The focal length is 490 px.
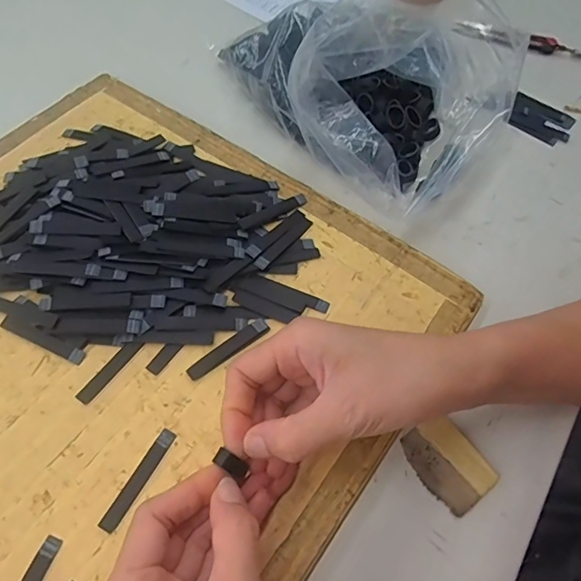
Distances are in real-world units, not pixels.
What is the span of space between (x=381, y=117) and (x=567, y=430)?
0.27 m

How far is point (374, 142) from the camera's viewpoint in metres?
0.36

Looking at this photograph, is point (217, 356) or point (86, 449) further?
point (217, 356)

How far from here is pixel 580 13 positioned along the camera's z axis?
1.966 ft

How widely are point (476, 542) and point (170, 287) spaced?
24.4 centimetres

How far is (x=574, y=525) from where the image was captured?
40.3 centimetres

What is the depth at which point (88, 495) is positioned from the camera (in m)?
0.27

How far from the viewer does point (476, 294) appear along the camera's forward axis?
351mm

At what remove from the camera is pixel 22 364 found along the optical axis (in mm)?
308

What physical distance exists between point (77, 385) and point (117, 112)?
0.25 m

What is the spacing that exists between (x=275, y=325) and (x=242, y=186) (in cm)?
11.8

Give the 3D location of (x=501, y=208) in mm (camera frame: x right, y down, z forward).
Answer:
(176, -69, 406)

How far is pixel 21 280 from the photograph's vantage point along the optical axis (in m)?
0.33

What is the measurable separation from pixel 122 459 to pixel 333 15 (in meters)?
0.36

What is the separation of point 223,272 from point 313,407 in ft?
0.45

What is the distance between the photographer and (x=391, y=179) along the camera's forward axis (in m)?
0.38

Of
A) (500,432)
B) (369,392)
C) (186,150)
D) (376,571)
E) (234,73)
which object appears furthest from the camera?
(234,73)

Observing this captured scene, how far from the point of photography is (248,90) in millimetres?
445

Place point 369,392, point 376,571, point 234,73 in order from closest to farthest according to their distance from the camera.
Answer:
point 369,392 → point 376,571 → point 234,73

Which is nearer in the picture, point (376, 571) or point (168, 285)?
point (376, 571)

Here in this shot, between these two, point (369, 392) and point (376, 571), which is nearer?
point (369, 392)

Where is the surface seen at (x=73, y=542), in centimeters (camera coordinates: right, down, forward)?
(-11.7, 13.6, 26.2)

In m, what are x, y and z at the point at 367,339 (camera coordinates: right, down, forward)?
(0.040, 0.025, 0.250)
